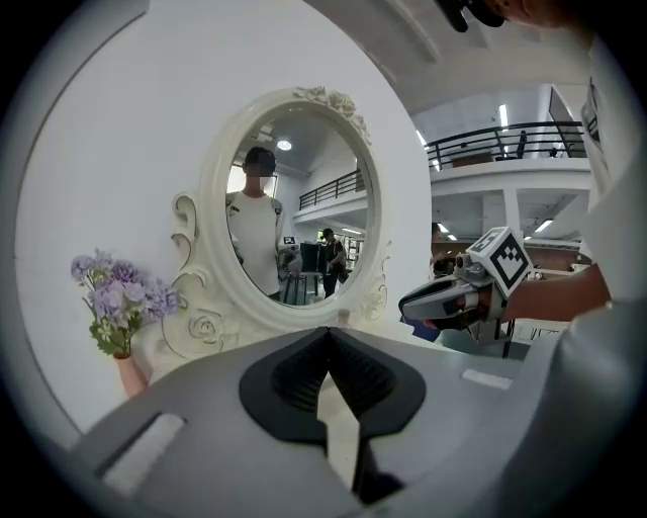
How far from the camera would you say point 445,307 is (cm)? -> 16.3cm
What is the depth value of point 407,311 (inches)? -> 7.7in
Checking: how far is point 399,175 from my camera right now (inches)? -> 24.2in
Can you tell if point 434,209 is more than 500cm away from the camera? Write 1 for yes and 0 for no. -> 0
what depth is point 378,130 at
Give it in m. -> 0.493m
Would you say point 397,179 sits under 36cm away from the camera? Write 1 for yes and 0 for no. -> 0
